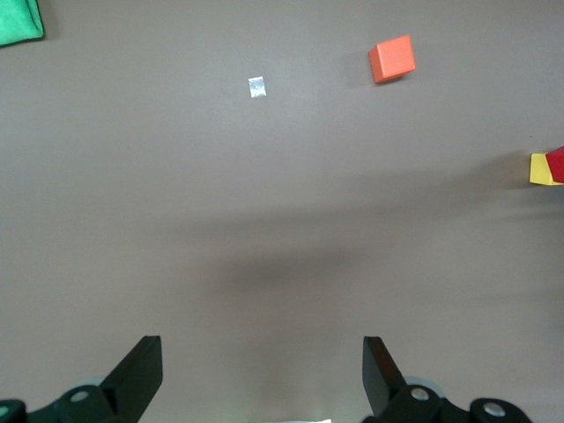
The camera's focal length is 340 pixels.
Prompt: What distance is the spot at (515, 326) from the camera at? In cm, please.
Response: 64.4

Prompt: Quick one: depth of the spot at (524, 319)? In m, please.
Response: 0.641

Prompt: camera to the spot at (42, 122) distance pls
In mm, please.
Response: 558

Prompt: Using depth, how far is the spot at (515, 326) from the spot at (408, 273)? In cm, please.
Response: 23.9

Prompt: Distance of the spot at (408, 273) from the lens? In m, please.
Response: 0.619

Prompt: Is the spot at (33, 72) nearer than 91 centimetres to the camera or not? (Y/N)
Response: Y.

